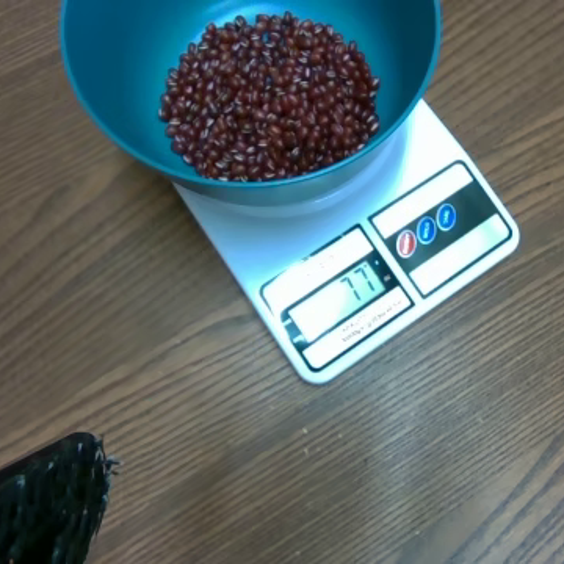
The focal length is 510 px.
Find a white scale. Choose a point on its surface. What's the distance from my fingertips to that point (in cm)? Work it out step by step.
Where the fingertips would meet: pixel (350, 463), depth ≈ 9.5 cm
White scale: pixel (347, 260), depth ≈ 28.4 cm
Ahead = object depth − fingertip depth = 28.4 − 9.5 = 18.9 cm
Right of the fingertips ≈ -0.4 cm
Down from the fingertips ≈ -4.6 cm
Distance = √(ahead² + right² + down²) = √(18.9² + (-0.4)² + (-4.6)²) = 19.5 cm
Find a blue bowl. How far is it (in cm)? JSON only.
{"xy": [124, 38], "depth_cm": 25.2}
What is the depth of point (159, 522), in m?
0.265
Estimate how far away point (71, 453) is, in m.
0.086
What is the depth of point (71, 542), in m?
0.086
